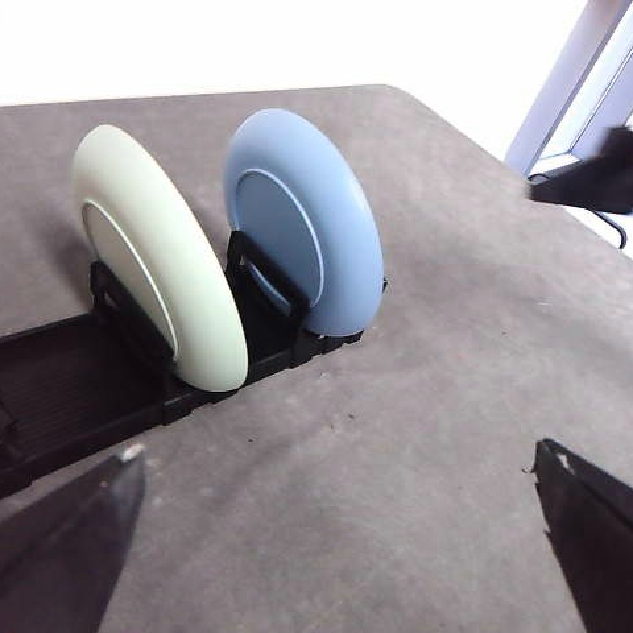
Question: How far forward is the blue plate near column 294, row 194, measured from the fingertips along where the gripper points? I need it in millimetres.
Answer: 327

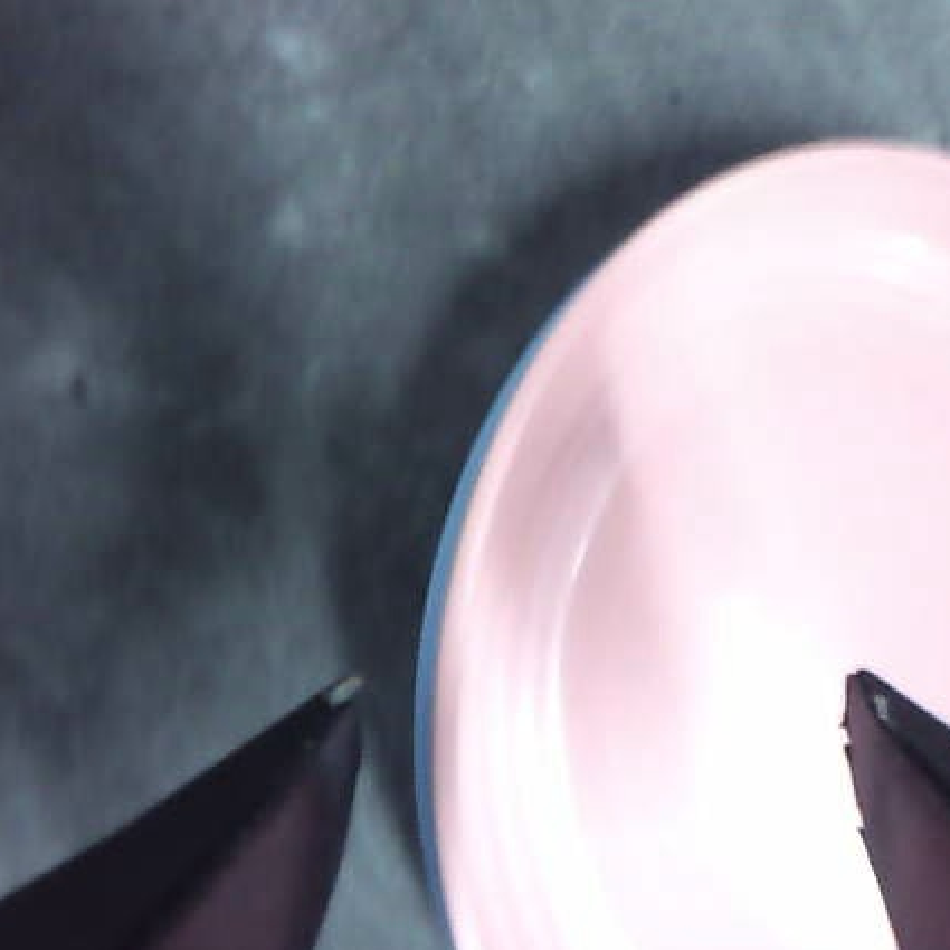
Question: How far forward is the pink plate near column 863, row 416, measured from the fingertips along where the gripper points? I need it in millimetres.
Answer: 95

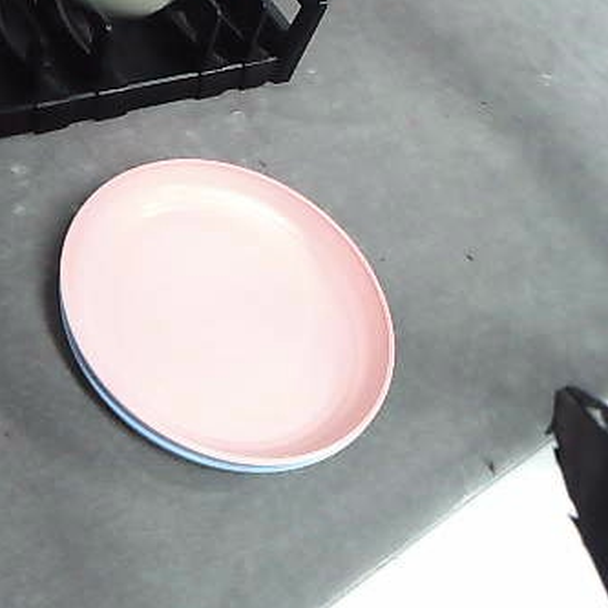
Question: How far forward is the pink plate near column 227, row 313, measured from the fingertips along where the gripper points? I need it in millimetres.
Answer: 340

